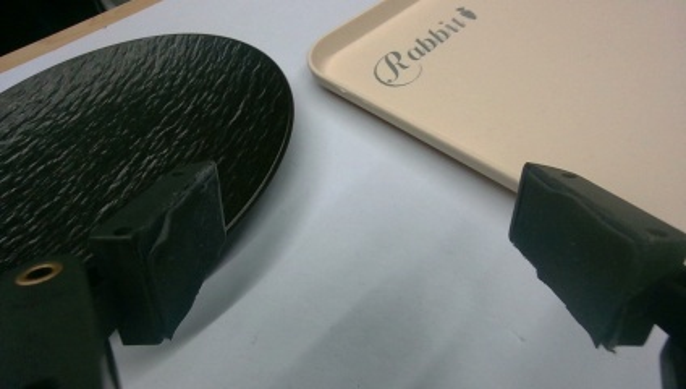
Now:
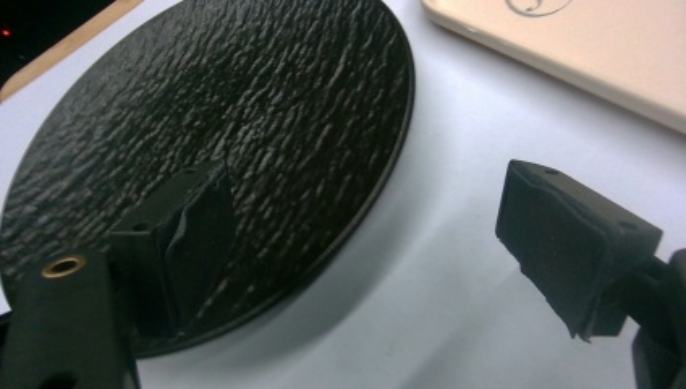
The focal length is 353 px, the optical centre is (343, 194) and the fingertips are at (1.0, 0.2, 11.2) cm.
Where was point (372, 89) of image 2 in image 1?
[260, 129]
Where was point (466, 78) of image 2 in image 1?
[341, 128]
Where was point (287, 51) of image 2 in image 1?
[196, 96]
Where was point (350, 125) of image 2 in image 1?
[239, 156]
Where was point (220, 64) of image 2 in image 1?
[135, 103]
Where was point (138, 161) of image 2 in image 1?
[36, 183]
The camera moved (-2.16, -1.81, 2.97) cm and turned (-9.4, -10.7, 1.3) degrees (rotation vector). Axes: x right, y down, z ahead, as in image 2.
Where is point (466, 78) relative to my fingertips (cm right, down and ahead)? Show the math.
Match in image 1: (341, 128)
Lens distortion: small
Without the rotation = (341, 128) rotated by (9.4, 10.7, -1.3) degrees = (407, 63)
Disparity in x = 407 - 466 = -59 px
Pixels from centre = 407 - 343 = 64 px
Depth = (focal length * move right - pixels from centre * move ahead) / disparity = (353 * (-2.16) - 64 * 2.97) / (-59) = (-762.48 - 190.08) / (-59) = -952.56 / (-59) = 16.1 cm
Right of the camera = (x - centre x) * depth / focal length = (466 - 343) * 16.1 / 353 = 5.6 cm
Down from the camera = (y - centre y) * depth / focal length = (78 - 194) * 16.1 / 353 = -5.3 cm
Offset = (right, down, depth) - fingertips = (5.6, -5.3, 16.1) - (1.0, 0.2, 11.2) = (4.6, -5.5, 4.9) cm
Between the fingers? no
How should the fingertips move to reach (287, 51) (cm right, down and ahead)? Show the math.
Match in image 1: (196, 96)
Lens distortion: small
Without the rotation = (196, 96) rotated by (9.4, 10.7, -1.3) degrees = (260, 41)
Disparity in x = 260 - 287 = -27 px
Pixels from centre = 260 - 343 = -83 px
Depth = (focal length * move right - pixels from centre * move ahead) / disparity = (353 * (-2.16) - (-83) * 2.97) / (-27) = (-762.48 - (-246.51)) / (-27) = -515.97 / (-27) = 19.1 cm
Right of the camera = (x - centre x) * depth / focal length = (287 - 343) * 19.1 / 353 = -3.0 cm
Down from the camera = (y - centre y) * depth / focal length = (51 - 194) * 19.1 / 353 = -7.7 cm
Offset = (right, down, depth) - fingertips = (-3.0, -7.7, 19.1) - (1.0, 0.2, 11.2) = (-4.0, -7.9, 7.9) cm
Between the fingers? no
